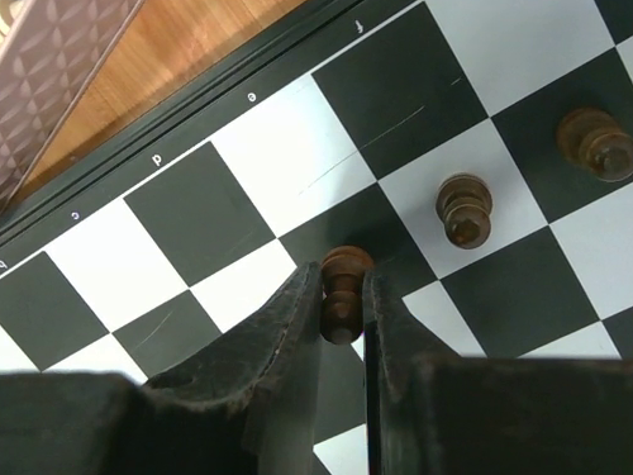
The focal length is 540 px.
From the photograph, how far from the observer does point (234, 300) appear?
0.18m

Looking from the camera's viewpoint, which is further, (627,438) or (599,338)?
(599,338)

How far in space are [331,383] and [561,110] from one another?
4.38 inches

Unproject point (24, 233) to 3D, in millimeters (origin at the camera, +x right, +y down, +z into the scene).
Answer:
(-94, -2, 185)

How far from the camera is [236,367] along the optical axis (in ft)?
0.26

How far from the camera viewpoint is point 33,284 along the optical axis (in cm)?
19.1

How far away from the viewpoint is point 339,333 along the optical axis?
0.441 feet

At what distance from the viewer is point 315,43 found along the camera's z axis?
0.470 feet

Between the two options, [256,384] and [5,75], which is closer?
[256,384]

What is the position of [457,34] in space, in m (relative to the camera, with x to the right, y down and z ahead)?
(0.037, -0.052, 0.135)

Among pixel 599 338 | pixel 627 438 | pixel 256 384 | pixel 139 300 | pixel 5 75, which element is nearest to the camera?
pixel 627 438

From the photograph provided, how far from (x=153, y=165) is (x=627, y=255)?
141mm

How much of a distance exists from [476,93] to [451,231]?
0.04m

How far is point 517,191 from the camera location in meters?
0.15

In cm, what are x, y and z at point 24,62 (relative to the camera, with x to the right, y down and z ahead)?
(-7.2, -4.4, 13.9)

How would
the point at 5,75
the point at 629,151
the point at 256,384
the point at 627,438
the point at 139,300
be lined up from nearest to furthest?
the point at 627,438, the point at 256,384, the point at 629,151, the point at 5,75, the point at 139,300

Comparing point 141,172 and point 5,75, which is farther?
point 141,172

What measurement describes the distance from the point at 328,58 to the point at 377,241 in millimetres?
54

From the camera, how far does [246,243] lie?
169mm

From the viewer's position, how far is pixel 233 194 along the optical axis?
164 mm

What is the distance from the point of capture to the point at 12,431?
34mm

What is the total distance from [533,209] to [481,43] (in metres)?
0.05

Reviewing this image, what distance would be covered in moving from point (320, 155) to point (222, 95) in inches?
1.28
